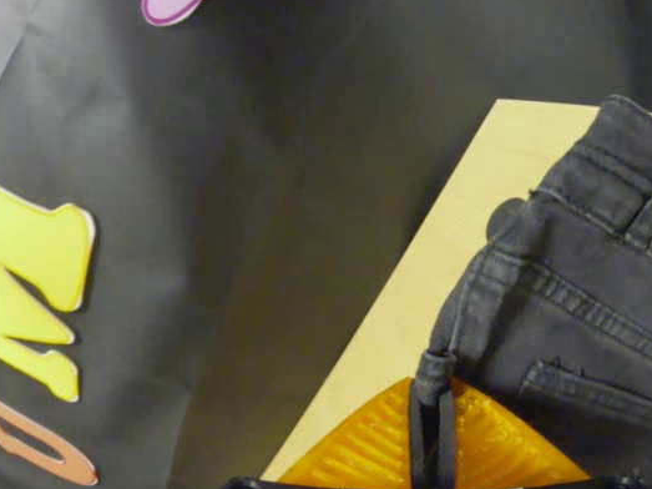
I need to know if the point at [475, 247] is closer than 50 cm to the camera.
Yes
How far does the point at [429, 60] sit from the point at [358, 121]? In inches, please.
4.5
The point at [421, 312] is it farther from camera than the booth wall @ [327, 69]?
Yes
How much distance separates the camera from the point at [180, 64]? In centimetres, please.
31.9
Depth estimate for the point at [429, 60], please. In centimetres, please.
39.0
